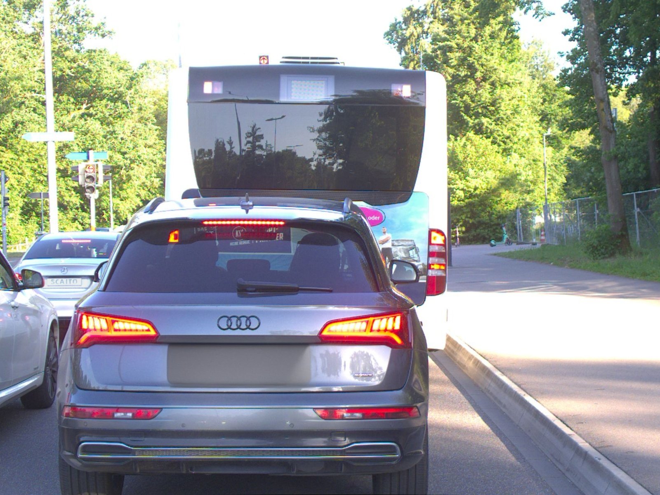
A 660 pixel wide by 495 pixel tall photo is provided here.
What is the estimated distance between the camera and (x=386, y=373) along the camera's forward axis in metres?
6.60

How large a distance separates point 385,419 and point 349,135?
606 centimetres

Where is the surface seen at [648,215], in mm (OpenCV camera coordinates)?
(9938, -976, 44107)

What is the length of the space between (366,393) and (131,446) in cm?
112

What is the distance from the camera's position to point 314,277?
21.8 ft

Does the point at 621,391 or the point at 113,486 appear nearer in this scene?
the point at 113,486

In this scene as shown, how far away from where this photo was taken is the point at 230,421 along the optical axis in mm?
6454

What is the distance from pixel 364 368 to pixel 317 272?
508mm

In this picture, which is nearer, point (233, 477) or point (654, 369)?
point (233, 477)

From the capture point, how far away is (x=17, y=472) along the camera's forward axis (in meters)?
8.71

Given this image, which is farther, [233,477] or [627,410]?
[627,410]

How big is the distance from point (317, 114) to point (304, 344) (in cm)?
594

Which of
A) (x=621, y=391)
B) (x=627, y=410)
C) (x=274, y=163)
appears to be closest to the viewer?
(x=627, y=410)

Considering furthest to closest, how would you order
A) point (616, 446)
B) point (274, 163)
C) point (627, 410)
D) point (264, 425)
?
1. point (274, 163)
2. point (627, 410)
3. point (616, 446)
4. point (264, 425)

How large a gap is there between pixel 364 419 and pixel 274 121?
6149mm

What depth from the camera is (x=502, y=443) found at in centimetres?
981

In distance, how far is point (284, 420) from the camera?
6523mm

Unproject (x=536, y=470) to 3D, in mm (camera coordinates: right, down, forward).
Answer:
(1279, 1377, 8775)

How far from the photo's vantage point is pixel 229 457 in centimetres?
647

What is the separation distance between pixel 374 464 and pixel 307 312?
30.6 inches

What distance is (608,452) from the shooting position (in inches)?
327

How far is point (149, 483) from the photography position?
7495mm

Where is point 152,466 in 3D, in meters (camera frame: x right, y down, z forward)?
(-0.83, 1.01, 6.56)
